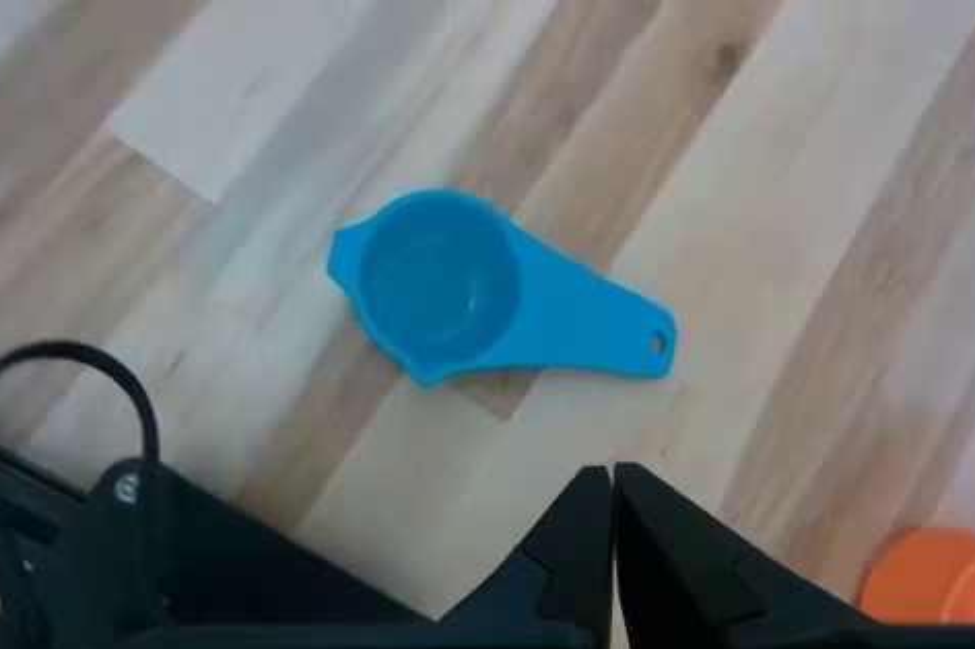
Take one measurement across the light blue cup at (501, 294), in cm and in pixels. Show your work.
Physical span ≈ 5.4 cm
Edge pixels: (499, 213), (503, 368)
Span in the image = sqrt((503 - 499)^2 + (368 - 213)^2) = 155 px
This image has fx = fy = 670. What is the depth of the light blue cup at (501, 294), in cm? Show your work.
Depth = focal length * physical span / span in the image = 670 * 5.4 / 155 = 23.3 cm
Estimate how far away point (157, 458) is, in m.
0.207
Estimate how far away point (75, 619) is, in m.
0.193
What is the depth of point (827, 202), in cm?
30.6
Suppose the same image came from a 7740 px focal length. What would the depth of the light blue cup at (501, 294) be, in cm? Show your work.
Depth = focal length * physical span / span in the image = 7740 * 5.4 / 155 = 269.7 cm
